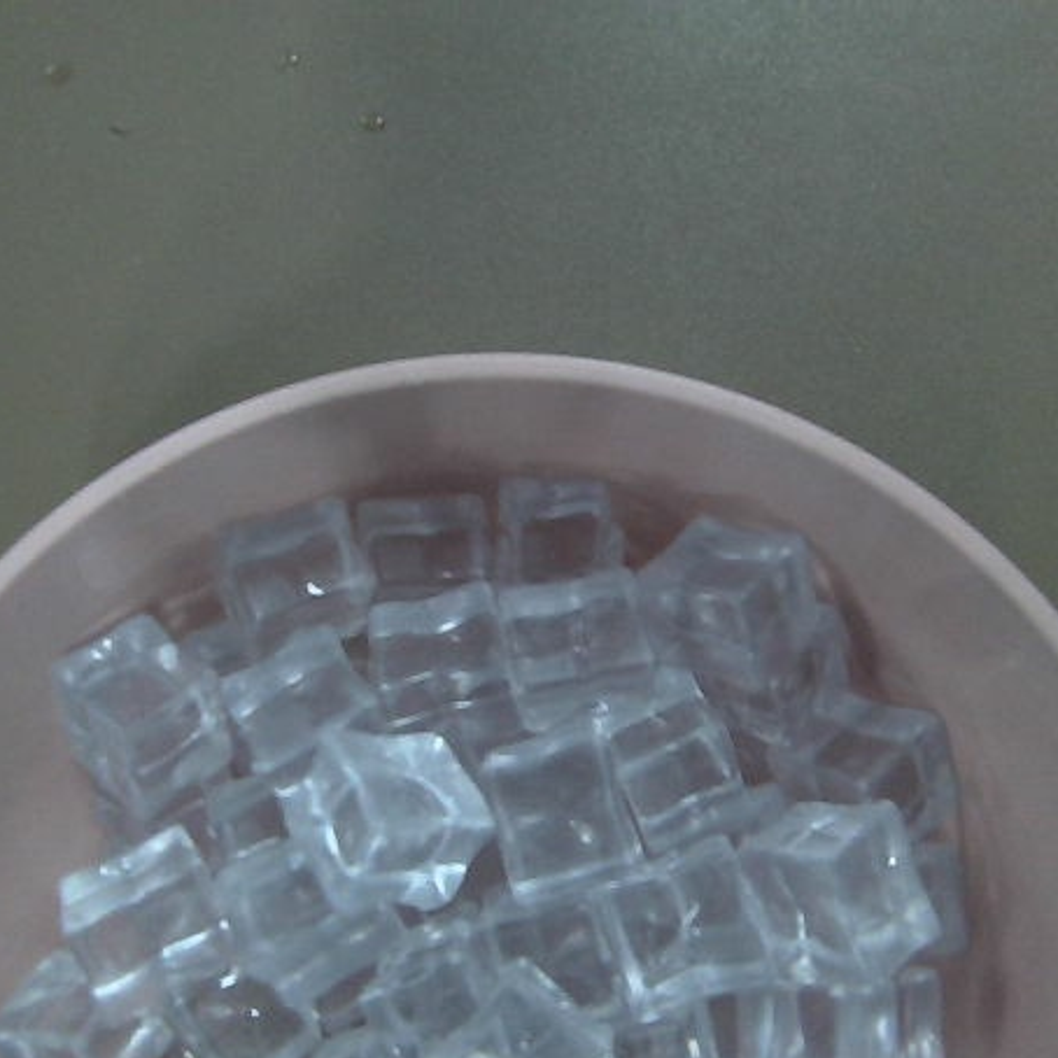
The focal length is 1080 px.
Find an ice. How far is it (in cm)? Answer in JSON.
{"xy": [143, 930], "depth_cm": 18.5}
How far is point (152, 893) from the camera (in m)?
0.187
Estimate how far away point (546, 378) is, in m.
0.151
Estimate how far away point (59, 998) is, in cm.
19.1
